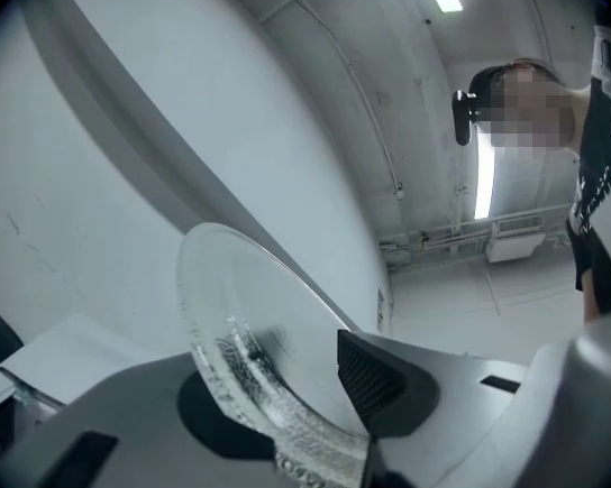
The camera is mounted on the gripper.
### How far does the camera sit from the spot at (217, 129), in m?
approximately 0.52 metres

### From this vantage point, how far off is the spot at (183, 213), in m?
approximately 0.54 metres

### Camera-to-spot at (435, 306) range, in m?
approximately 2.29 metres

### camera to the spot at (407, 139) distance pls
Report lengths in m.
approximately 1.63 metres

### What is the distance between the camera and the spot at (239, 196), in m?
approximately 0.57 metres

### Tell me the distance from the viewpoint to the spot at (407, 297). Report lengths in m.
approximately 2.67 metres

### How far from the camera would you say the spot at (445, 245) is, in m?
approximately 2.43 metres

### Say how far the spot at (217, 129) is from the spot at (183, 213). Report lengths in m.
approximately 0.34 metres

